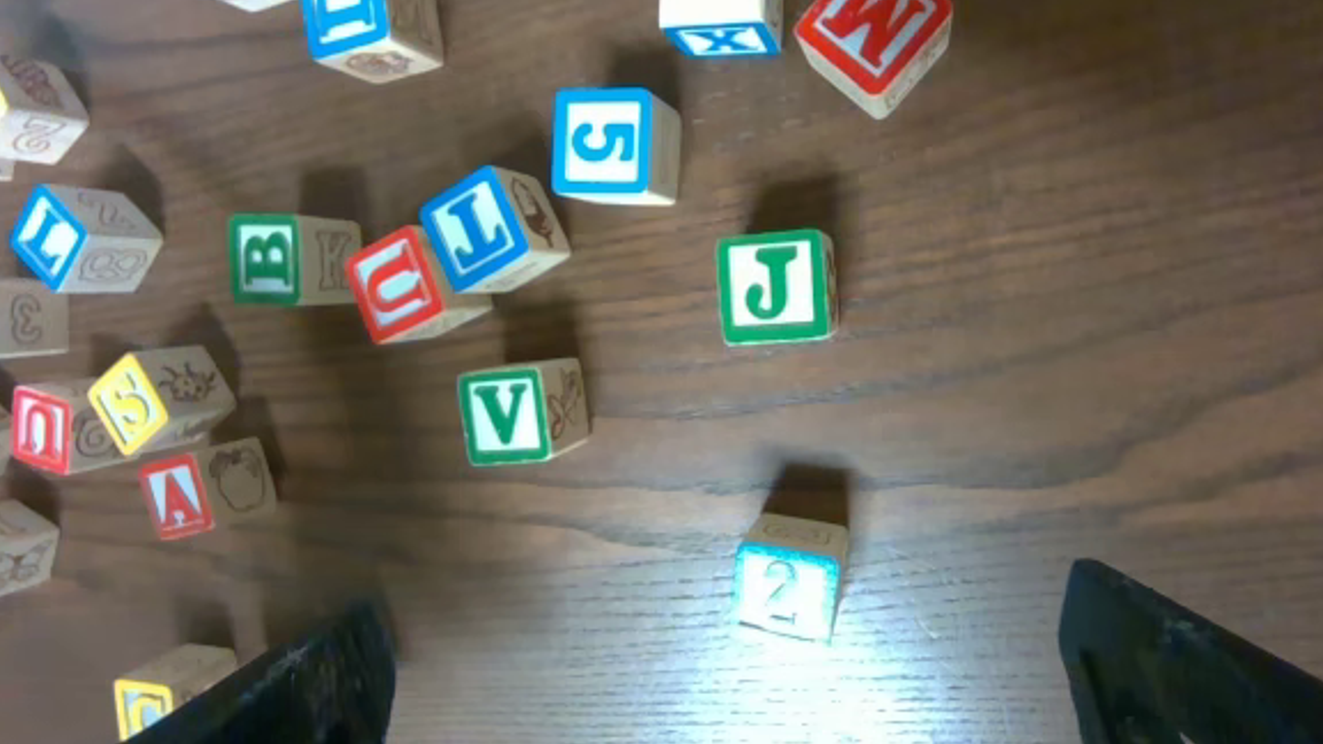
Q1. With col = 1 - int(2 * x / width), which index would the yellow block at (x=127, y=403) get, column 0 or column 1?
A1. Column 1

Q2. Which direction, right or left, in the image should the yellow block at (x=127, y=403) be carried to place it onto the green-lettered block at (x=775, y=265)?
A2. Right

